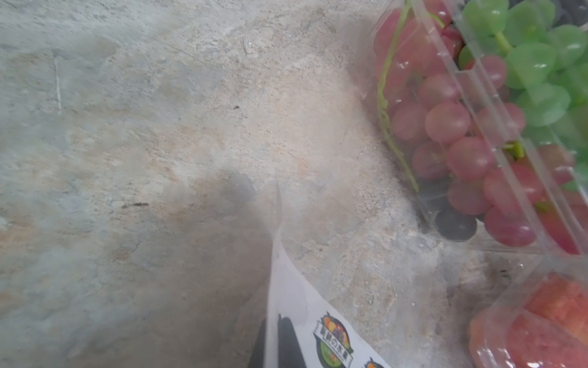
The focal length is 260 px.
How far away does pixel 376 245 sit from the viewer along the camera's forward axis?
0.136 meters

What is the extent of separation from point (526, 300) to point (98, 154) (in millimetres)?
191

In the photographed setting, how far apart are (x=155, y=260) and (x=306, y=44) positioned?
0.432ft

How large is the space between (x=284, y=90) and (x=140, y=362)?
0.123 m

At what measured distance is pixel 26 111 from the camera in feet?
0.282

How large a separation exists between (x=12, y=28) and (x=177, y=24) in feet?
0.199

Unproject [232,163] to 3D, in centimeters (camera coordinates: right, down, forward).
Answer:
(-2.8, -0.9, 11.4)

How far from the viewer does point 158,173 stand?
0.100m

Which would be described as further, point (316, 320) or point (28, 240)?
point (316, 320)

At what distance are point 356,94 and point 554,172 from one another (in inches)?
3.67

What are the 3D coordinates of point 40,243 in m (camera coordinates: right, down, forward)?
(-0.083, 0.018, 0.080)

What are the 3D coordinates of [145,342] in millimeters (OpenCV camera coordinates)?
(-51, 50, 86)

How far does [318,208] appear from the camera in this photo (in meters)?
0.127

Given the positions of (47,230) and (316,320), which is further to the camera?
(316,320)

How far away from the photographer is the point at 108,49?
4.05 inches

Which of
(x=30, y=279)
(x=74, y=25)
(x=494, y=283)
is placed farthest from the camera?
(x=494, y=283)

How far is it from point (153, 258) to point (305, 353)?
0.066 m

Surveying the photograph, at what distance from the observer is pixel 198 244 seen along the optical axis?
10.0 cm

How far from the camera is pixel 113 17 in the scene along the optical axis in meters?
0.107

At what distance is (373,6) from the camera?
0.612ft

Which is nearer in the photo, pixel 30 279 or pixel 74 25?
pixel 30 279

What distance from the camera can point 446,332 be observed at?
141 mm

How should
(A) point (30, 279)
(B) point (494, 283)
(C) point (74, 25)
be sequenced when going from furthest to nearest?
(B) point (494, 283), (C) point (74, 25), (A) point (30, 279)
